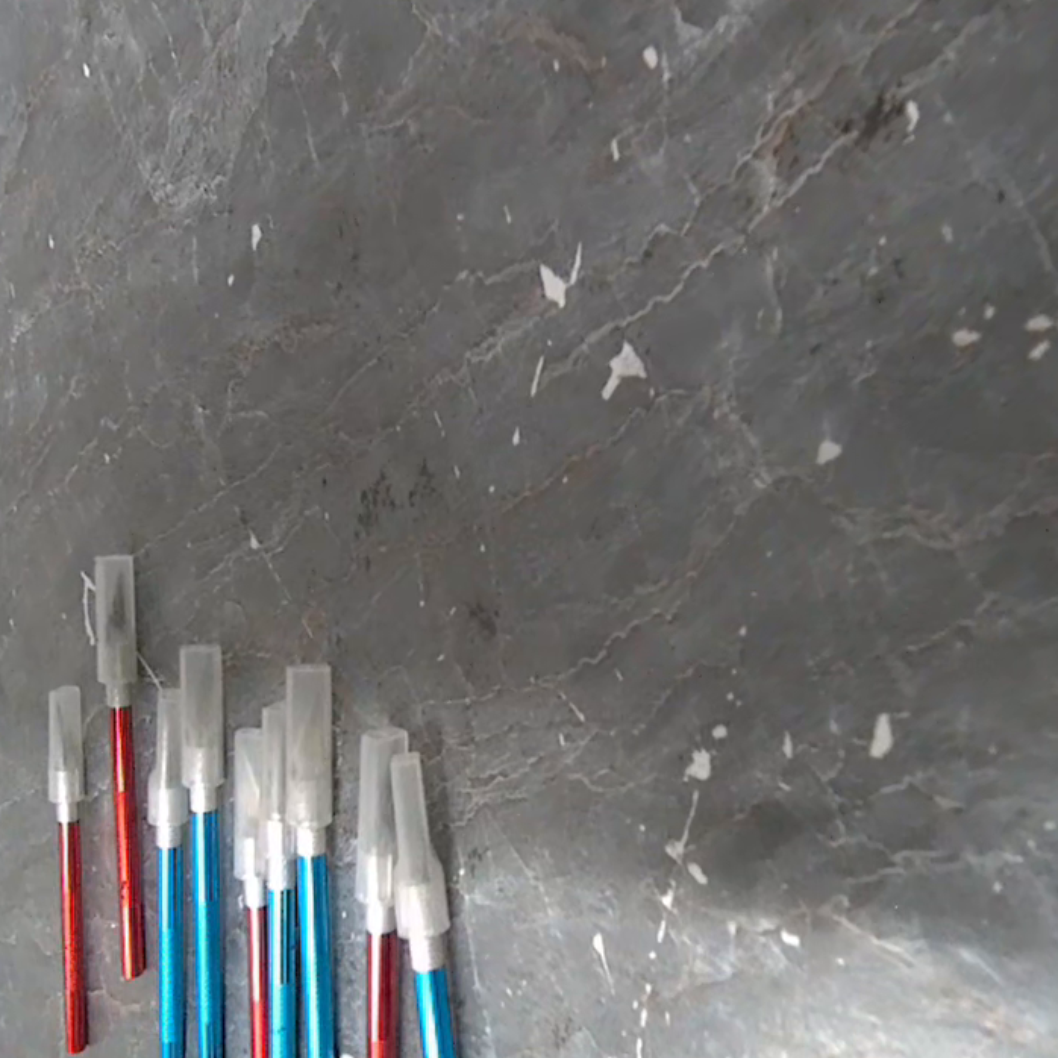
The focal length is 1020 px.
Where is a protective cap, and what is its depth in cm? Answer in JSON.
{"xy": [202, 667], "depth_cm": 30.5}
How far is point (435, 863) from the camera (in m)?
0.248
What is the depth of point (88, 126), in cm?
33.4
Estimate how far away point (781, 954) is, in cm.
18.7
